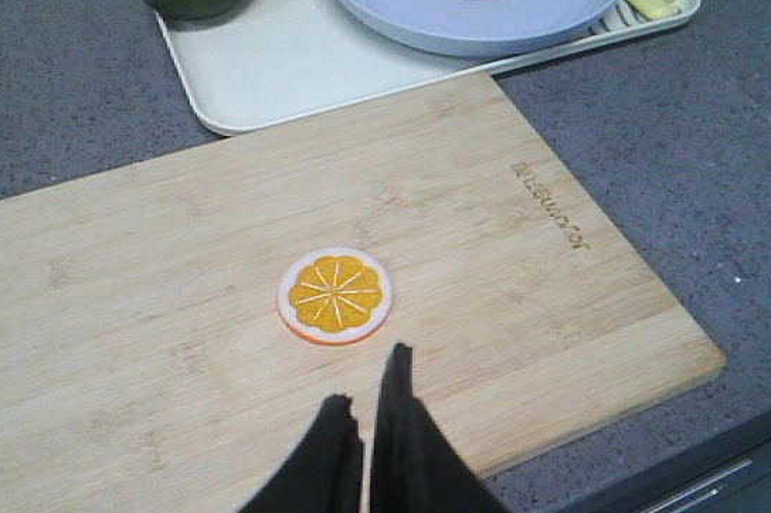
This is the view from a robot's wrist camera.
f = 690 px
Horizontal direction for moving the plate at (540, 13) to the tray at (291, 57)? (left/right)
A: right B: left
B: left
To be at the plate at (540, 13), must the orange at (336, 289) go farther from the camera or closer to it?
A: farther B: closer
A: farther
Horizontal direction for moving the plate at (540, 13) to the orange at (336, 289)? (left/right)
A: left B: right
A: left
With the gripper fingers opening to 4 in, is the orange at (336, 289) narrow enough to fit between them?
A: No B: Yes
B: Yes
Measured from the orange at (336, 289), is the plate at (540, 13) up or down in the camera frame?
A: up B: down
A: up
